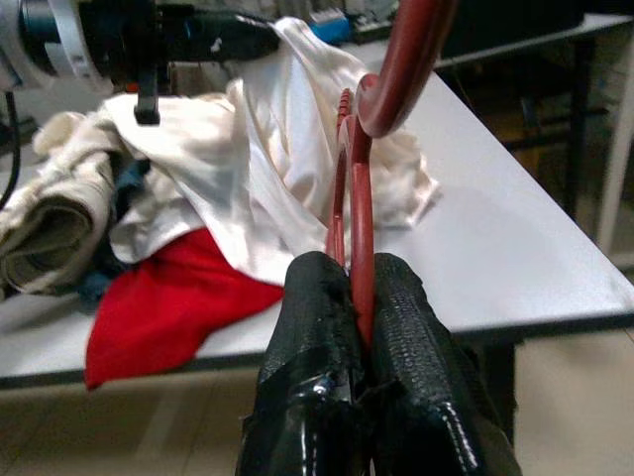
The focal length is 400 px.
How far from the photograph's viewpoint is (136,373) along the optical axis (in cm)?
27.6

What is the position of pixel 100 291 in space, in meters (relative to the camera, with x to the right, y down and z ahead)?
(-0.188, 0.051, 0.348)

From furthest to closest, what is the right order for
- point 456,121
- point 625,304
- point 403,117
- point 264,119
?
point 456,121 → point 264,119 → point 625,304 → point 403,117

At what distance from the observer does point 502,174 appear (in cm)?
38.6

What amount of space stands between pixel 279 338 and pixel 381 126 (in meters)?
0.038

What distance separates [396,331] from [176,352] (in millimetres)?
248

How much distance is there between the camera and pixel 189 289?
1.062 feet

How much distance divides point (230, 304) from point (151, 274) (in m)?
0.099

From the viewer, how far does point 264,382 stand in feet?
0.198

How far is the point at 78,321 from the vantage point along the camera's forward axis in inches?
13.28

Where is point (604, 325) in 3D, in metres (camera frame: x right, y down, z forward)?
(0.167, 0.054, 0.230)

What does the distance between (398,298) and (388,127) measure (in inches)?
1.14

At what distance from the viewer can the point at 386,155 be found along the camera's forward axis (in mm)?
367

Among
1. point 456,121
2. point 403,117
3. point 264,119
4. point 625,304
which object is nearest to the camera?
point 403,117

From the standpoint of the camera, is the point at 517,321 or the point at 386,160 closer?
the point at 517,321

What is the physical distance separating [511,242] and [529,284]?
0.157ft

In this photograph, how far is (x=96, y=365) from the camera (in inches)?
10.68

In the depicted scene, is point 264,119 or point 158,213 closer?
point 264,119

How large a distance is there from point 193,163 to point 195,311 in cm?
15.2

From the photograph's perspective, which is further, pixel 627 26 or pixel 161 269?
pixel 627 26

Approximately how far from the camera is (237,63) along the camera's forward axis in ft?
0.947

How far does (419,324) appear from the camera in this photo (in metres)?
0.063

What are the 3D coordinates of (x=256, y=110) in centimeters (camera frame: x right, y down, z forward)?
(-4.6, -9.3, 30.5)
